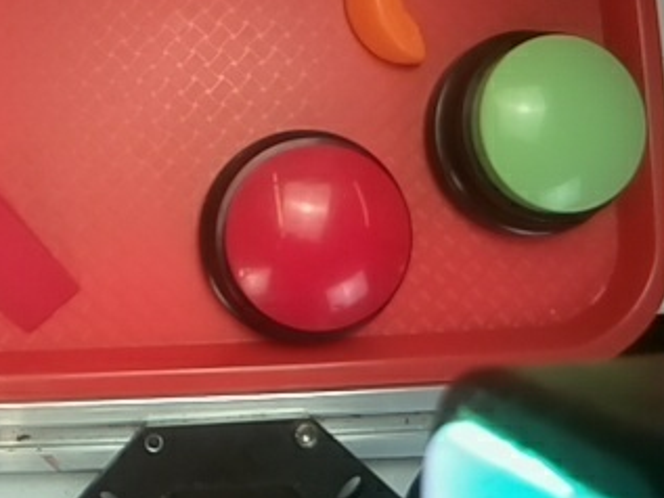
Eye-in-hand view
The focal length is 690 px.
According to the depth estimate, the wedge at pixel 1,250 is 10.1 in from the camera.
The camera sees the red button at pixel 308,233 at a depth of 10.5 in.
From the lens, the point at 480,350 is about 12.0 in away.
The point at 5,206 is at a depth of 10.0 in.
